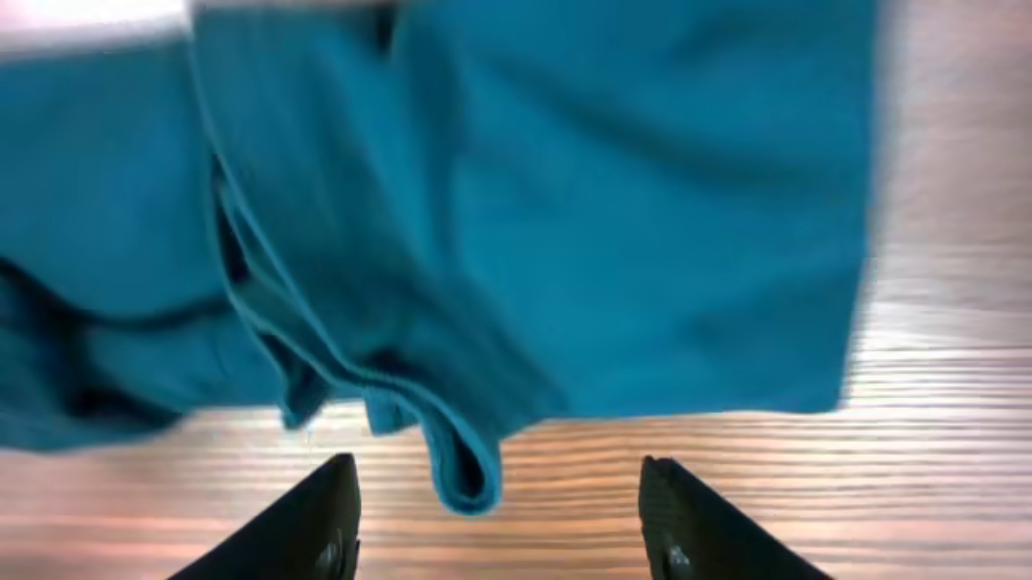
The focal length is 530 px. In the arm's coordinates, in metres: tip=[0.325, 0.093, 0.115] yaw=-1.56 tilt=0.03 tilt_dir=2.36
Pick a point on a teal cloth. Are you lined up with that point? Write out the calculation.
Teal cloth: pixel (481, 215)
Going straight down, the gripper lands at: (518, 279)
Gap right in the image ~ -0.012 m
Gap up in the image ~ 0.021 m
Image right, in the arm's axes = (cos(yaw), sin(yaw)) = (cos(-1.56), sin(-1.56)) = (0.011, -1.000)
Image up, in the arm's axes = (-sin(yaw), cos(yaw)) = (1.000, 0.011)
Move = gap right * image right + gap up * image up = -0.012 * (0.011, -1.000) + 0.021 * (1.000, 0.011) = (0.021, 0.012) m
Goal = tip + move = (0.325, 0.093) + (0.021, 0.012) = (0.346, 0.105) m
Length of the move = sqrt(0.021**2 + 0.012**2) = 0.024 m
Lined up (within 0.02 m)? 0.024 >= 0.02, so no
